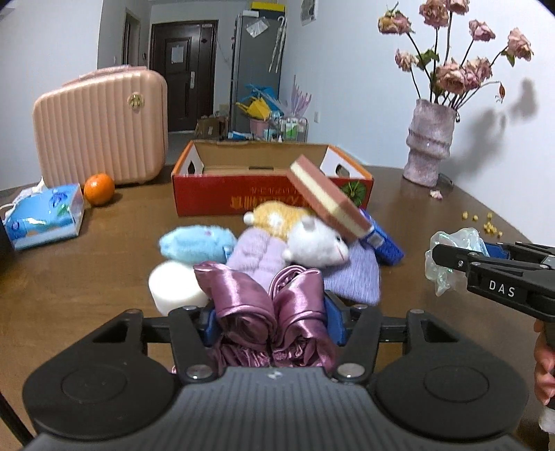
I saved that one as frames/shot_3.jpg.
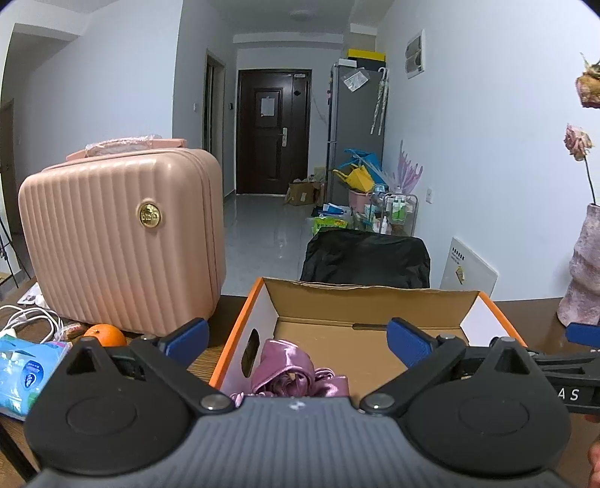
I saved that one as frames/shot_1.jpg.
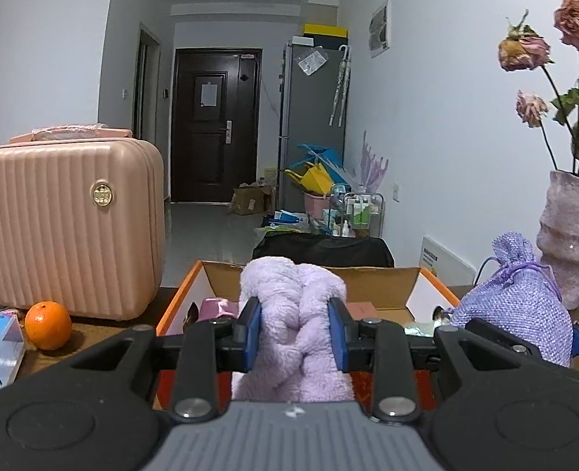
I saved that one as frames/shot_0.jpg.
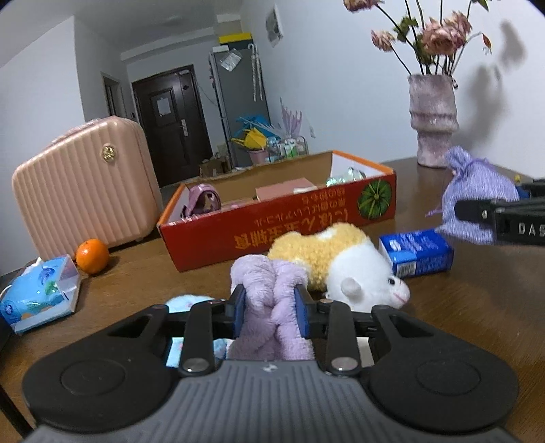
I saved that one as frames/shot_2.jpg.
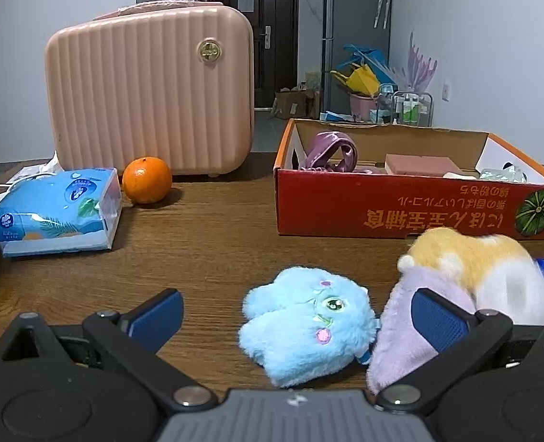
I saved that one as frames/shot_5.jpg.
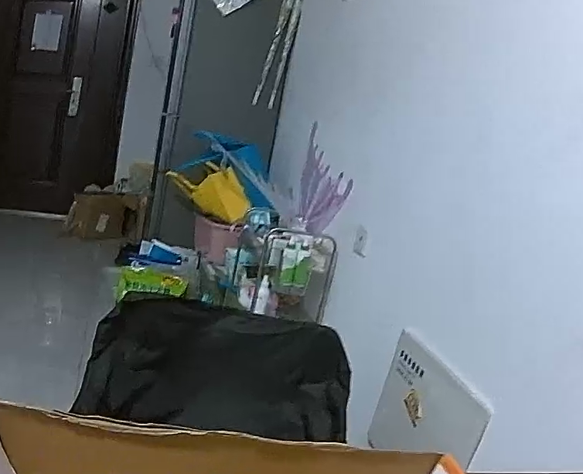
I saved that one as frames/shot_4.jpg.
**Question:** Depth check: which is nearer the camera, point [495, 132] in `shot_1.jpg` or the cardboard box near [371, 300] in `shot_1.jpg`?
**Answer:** the cardboard box near [371, 300] in `shot_1.jpg`

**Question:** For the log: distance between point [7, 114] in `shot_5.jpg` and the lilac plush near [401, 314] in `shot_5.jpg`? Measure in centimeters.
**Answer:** 353.8 centimetres

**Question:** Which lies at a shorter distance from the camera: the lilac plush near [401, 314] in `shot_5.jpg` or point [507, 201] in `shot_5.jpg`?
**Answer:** the lilac plush near [401, 314] in `shot_5.jpg`

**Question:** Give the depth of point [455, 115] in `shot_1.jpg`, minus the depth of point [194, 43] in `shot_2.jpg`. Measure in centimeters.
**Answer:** -233.3 centimetres

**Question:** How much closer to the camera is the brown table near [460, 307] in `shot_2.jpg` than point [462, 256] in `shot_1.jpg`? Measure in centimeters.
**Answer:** 99.9 centimetres

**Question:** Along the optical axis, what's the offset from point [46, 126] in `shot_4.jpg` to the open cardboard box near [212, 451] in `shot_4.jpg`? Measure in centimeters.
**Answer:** -382.7 centimetres

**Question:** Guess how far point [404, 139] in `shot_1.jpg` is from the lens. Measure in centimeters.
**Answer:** 203.5 centimetres

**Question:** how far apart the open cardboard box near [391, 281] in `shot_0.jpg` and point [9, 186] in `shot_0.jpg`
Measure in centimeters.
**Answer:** 54.8 centimetres

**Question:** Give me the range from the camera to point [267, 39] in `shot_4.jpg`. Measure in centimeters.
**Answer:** 277.8 centimetres

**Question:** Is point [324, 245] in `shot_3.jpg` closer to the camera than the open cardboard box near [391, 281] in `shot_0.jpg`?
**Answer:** yes

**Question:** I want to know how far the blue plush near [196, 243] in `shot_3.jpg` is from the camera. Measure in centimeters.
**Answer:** 24.8 centimetres

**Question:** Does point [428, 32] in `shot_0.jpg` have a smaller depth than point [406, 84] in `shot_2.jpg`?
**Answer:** no

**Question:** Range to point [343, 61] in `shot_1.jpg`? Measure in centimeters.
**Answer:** 230.1 centimetres

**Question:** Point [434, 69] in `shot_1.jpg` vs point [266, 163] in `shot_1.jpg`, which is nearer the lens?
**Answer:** point [434, 69] in `shot_1.jpg`

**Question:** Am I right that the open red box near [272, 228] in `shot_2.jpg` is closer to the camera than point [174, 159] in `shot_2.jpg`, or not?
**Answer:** yes

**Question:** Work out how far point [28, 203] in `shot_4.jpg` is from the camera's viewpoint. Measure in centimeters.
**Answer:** 428.4 centimetres

